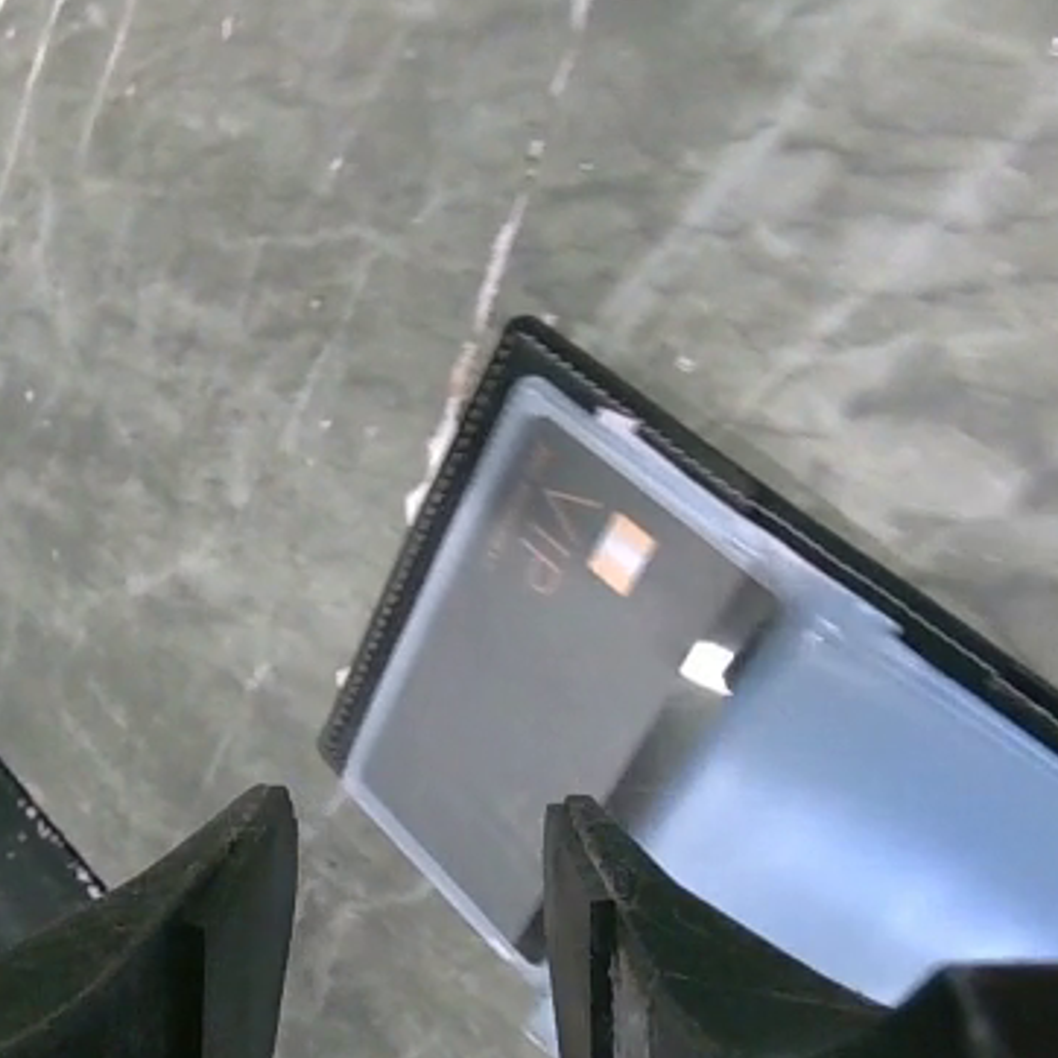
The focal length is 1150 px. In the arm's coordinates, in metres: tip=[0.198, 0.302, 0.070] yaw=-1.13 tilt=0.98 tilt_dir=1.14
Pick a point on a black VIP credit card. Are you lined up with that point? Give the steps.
Black VIP credit card: pixel (562, 621)
Spot straight below the gripper: (666, 730)
Error right in the image ≈ -0.023 m
Error up in the image ≈ 0.015 m
Image right, in the arm's axes = (cos(yaw), sin(yaw)) = (cos(-1.13), sin(-1.13)) = (0.427, -0.904)
Image up, in the arm's axes = (-sin(yaw), cos(yaw)) = (0.904, 0.427)
Move = error right × image right + error up × image up = -0.023 × (0.427, -0.904) + 0.015 × (0.904, 0.427) = (0.004, 0.027) m
Target = tip + move = (0.198, 0.302) + (0.004, 0.027) = (0.202, 0.329) m
Distance to move = √(0.004² + 0.027²) = 0.027 m
Lined up (within 0.02 m)? 0.027 ≥ 0.02, so no
